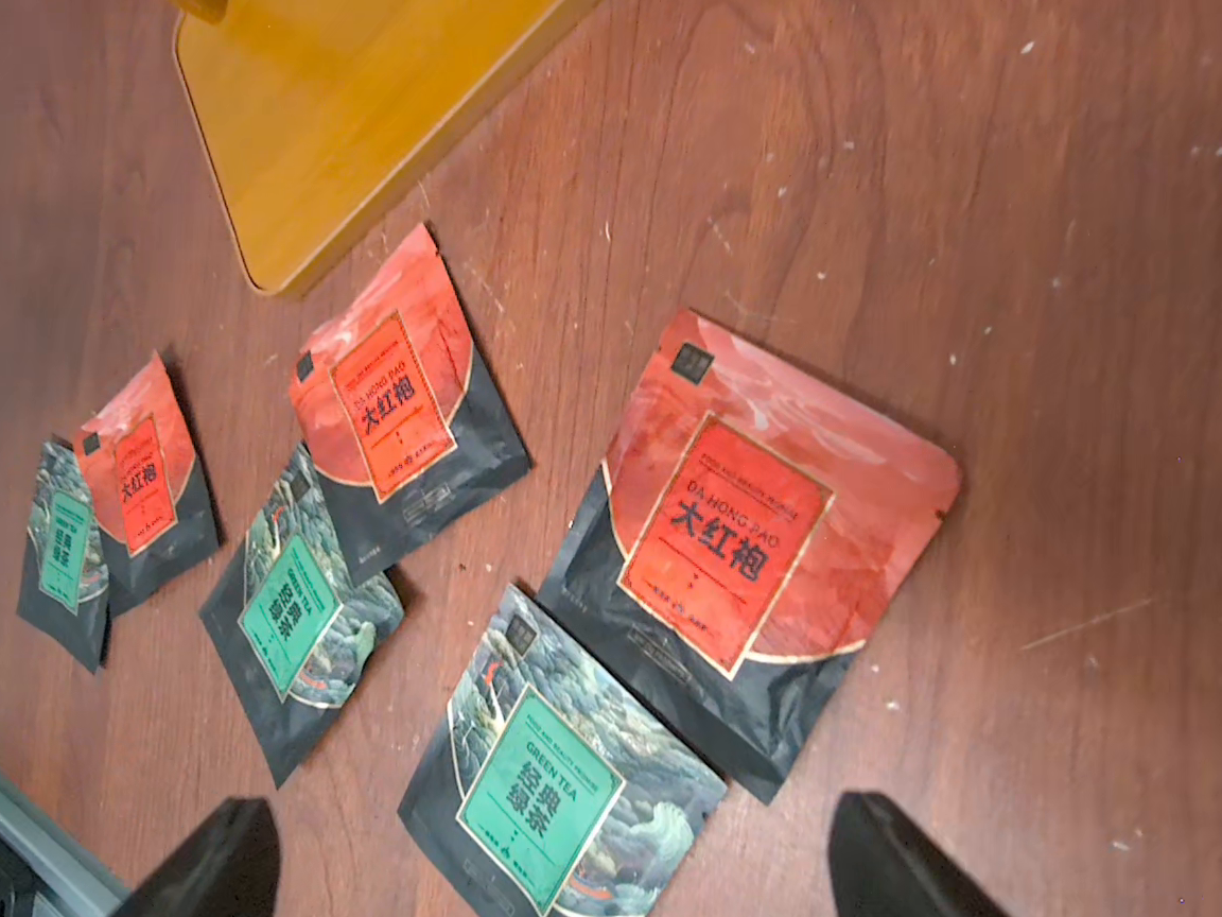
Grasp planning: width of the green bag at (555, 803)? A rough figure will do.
Roughly 3 in.
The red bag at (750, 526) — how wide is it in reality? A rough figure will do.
Something like 3 in.
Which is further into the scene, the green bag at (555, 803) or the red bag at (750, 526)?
I'd go with the green bag.
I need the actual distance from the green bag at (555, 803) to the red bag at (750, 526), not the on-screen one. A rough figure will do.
They're about 4 in apart.
